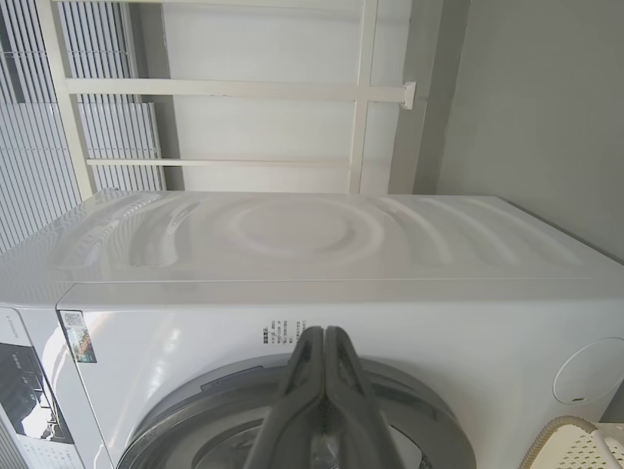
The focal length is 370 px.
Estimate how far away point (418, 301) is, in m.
0.38
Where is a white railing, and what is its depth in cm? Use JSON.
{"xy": [361, 93], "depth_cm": 101.7}
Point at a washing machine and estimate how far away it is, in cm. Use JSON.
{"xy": [132, 321], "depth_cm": 37.2}
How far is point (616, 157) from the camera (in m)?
0.49
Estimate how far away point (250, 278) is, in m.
0.41
